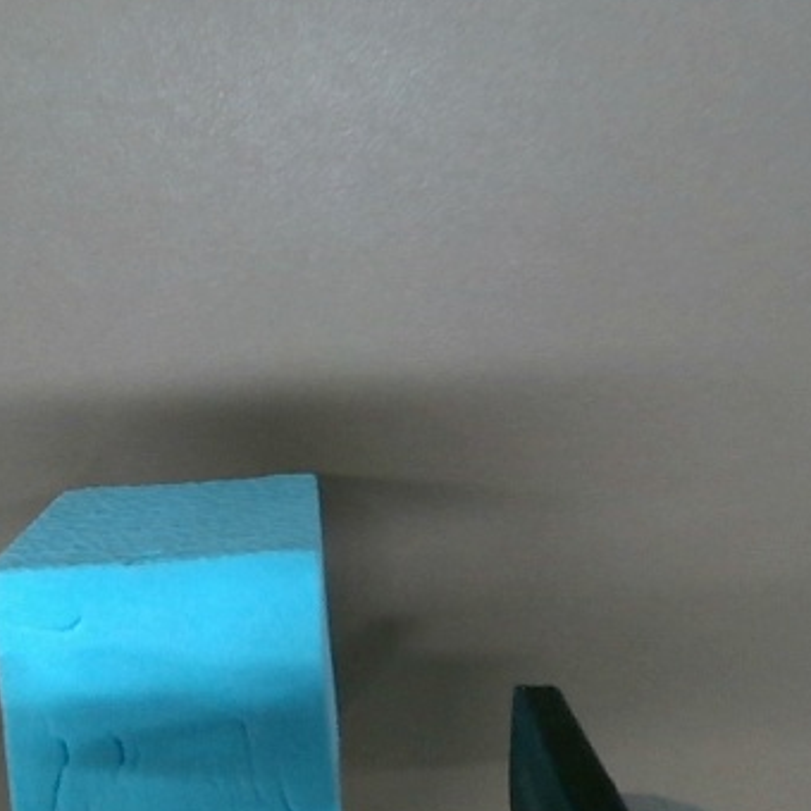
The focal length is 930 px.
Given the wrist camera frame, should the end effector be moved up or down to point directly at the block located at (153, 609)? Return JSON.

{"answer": "up"}

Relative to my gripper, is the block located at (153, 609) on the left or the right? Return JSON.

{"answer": "left"}

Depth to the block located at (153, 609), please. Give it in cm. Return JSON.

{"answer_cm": 15.4}

